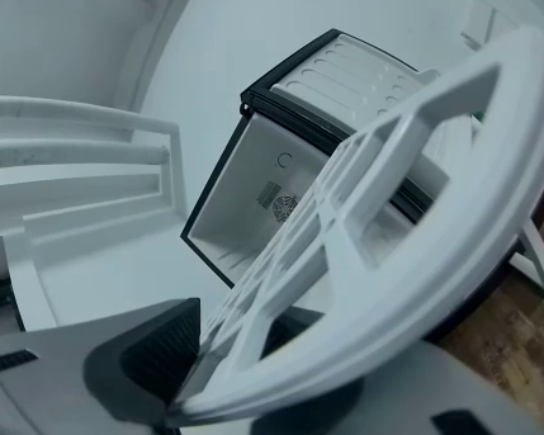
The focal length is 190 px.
| range the spot at (93, 166) to the spot at (129, 251) (cm) | 59.8 |
| point-to-point distance the spot at (193, 178)–the spot at (287, 75) (cm) | 92.3 |
| depth reading for the spot at (193, 178) (cm) | 111.2 |
| the spot at (131, 254)–the spot at (142, 201) distance (cm) | 46.5 |
| the spot at (129, 251) vs the spot at (214, 141) closest | spot at (129, 251) |
| the spot at (287, 75) distance from viewpoint (cm) | 35.8 |
| camera range to the spot at (93, 166) (cm) | 81.0 |
